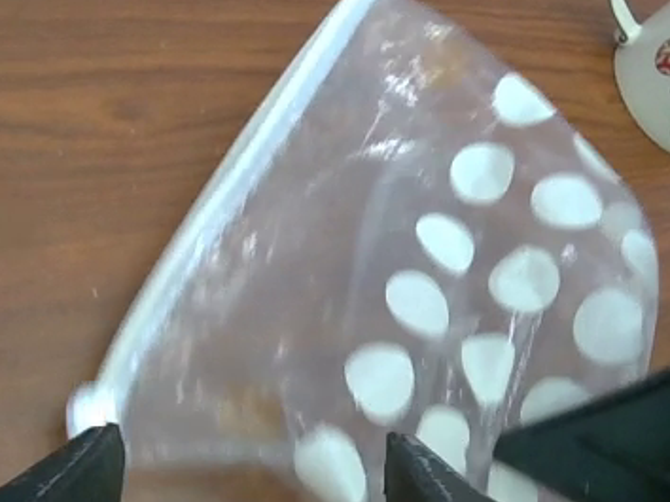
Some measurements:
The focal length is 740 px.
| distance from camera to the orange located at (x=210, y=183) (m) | Not in the image |
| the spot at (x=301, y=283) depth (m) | 0.284 |
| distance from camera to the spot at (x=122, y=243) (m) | 0.303 |
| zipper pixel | (x=226, y=215) |
